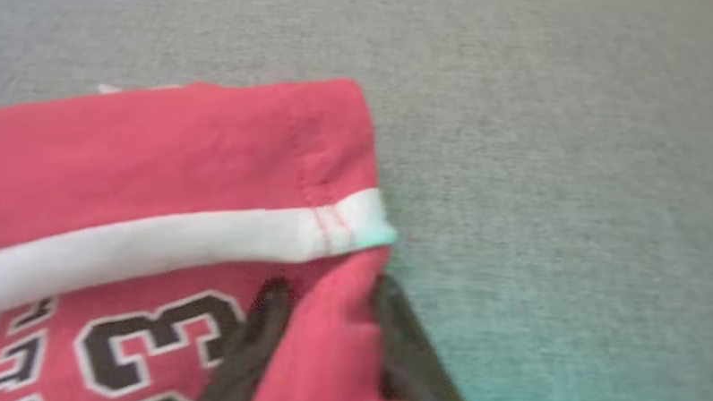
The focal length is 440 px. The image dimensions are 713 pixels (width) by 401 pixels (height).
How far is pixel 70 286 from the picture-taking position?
3.57 inches

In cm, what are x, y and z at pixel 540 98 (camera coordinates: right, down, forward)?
(5.4, -3.0, 14.0)

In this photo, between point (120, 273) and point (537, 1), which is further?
point (537, 1)

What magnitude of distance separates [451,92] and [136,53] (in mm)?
97

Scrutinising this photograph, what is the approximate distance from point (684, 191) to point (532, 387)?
73mm

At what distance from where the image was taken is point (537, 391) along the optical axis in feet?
0.307

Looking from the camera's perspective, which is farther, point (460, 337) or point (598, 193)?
point (598, 193)

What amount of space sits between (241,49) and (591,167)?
0.108 metres

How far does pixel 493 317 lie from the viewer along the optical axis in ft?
0.334

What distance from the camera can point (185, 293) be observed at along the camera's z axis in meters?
0.097

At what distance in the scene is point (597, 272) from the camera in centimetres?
11.0

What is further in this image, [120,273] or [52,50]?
[52,50]

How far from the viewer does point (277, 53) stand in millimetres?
142

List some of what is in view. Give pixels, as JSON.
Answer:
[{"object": "shorts", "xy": [17, 157]}]

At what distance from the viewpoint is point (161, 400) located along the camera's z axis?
8.2 cm

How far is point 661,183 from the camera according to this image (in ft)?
0.415

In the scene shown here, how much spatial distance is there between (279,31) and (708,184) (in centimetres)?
13.3

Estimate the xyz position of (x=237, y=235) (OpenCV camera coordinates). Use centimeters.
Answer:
(-2.7, 0.8, 10.0)
